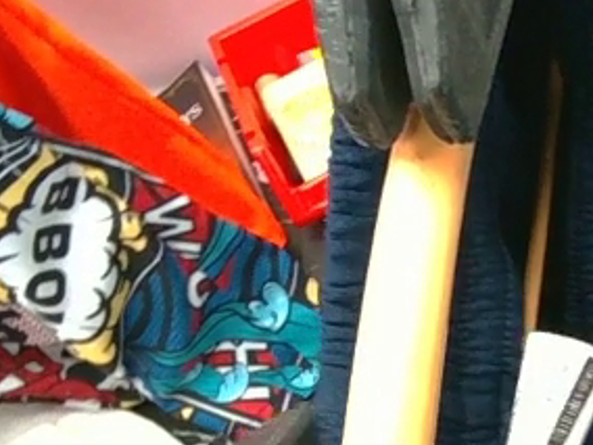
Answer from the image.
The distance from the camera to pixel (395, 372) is 109 mm.
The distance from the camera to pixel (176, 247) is 572 mm.
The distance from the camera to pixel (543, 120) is 190 mm.
